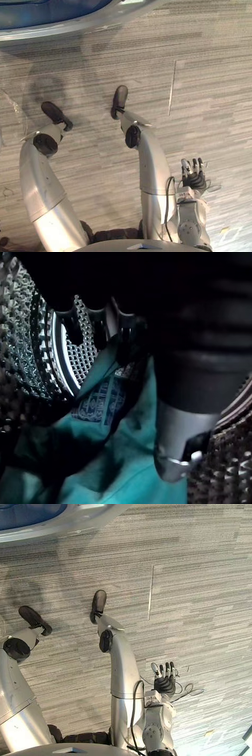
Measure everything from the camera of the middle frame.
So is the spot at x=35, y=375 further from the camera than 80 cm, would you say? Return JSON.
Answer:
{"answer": false}
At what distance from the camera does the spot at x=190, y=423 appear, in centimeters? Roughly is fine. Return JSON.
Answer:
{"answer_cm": 7}
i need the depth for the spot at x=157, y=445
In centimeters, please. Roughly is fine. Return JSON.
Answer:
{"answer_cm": 9}
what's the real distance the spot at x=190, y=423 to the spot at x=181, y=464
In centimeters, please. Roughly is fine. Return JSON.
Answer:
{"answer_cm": 3}
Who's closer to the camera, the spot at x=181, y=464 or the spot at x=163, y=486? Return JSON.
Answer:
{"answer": "spot at x=181, y=464"}
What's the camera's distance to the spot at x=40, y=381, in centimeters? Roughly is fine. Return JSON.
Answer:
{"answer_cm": 38}
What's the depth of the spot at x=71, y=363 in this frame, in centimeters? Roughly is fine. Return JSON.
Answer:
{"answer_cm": 44}
